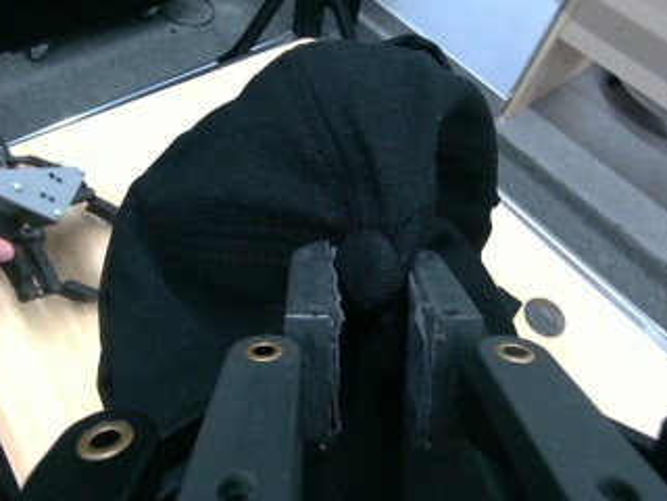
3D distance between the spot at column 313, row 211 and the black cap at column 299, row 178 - 0.3 inches.
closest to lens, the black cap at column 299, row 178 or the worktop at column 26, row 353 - The black cap.
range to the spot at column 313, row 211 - 4.0 inches.
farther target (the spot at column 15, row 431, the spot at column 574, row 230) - The spot at column 574, row 230.
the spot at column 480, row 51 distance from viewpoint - 61.3 inches.
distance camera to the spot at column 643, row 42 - 48.0 inches.
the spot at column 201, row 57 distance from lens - 62.3 inches.
